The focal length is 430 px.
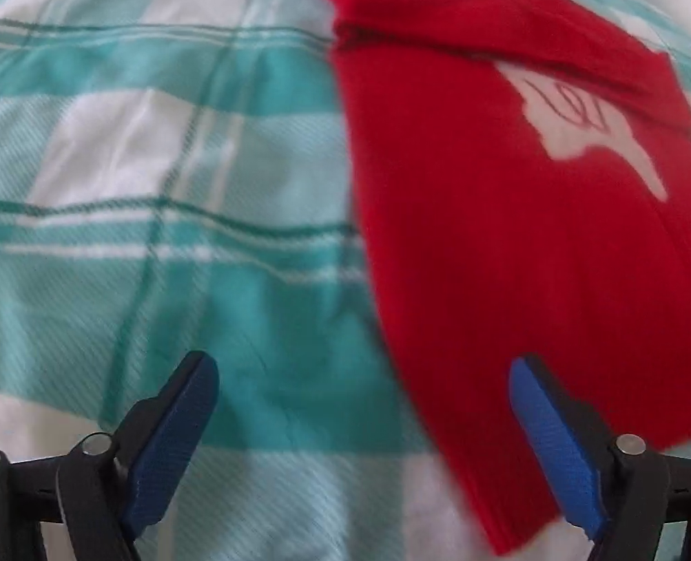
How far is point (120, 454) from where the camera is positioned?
69 millimetres

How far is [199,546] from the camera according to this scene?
0.331 feet

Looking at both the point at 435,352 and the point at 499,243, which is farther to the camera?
the point at 499,243

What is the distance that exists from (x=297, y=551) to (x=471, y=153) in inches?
7.46

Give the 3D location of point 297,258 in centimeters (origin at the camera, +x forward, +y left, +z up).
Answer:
(16.0, 1.8, 0.8)

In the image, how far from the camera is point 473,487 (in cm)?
11.8

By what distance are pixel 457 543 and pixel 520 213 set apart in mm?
142

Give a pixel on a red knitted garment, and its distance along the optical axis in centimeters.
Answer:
(545,226), 18.2 centimeters

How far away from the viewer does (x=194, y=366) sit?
103 millimetres

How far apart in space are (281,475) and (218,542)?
29 millimetres

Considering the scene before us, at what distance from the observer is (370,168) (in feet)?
0.609

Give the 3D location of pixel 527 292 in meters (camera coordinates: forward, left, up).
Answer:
(0.161, -0.073, -0.006)

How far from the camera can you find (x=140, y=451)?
0.071 meters

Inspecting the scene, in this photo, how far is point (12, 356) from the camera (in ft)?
0.357

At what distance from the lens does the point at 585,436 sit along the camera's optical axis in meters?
0.075

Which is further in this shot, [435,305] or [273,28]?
[273,28]

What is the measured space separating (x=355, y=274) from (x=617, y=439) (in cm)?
11.0

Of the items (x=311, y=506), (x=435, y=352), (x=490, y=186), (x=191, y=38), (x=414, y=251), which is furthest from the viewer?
(x=191, y=38)
